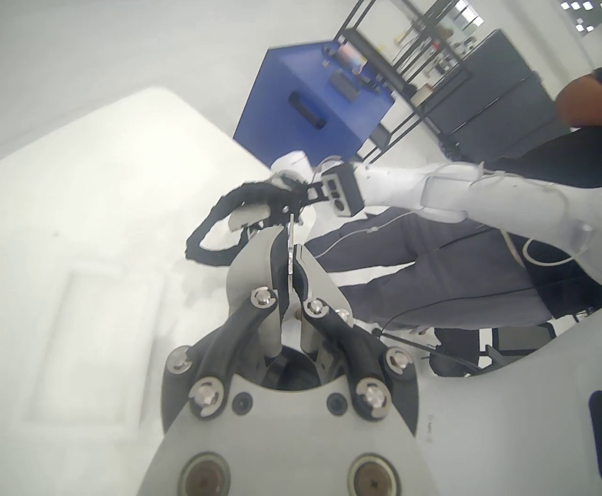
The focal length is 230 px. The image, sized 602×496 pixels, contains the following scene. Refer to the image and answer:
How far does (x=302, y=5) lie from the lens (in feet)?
10.458

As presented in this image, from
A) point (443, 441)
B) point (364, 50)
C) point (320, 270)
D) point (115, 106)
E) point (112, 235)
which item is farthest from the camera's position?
point (364, 50)

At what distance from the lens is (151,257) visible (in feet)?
1.437

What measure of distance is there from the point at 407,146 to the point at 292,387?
3.563 m

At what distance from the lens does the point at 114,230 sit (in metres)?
0.422

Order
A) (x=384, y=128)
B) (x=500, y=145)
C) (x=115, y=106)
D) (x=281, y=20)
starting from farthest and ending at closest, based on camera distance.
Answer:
(x=500, y=145)
(x=281, y=20)
(x=384, y=128)
(x=115, y=106)

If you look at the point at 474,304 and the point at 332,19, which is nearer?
the point at 474,304

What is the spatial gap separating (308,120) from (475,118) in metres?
4.280

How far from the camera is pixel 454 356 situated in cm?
126.8

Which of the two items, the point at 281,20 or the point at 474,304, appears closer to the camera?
the point at 474,304

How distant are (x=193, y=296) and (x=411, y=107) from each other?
1.803m

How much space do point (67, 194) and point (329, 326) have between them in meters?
0.561

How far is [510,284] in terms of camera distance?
1.553 ft

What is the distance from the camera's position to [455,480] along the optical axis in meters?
0.255

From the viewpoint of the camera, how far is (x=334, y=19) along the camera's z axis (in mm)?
3638

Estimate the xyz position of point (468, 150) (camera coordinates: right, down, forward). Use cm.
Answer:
(303.4, -167.4, 371.1)

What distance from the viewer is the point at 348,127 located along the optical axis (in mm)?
690

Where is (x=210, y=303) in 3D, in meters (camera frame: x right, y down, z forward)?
(-0.168, 0.114, 0.461)

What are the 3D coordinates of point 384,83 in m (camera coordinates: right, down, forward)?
(0.465, -0.831, 1.097)

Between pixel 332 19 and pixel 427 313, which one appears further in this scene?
pixel 332 19

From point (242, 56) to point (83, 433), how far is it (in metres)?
2.560

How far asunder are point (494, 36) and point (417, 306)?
14.782 feet

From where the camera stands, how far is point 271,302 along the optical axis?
87 millimetres
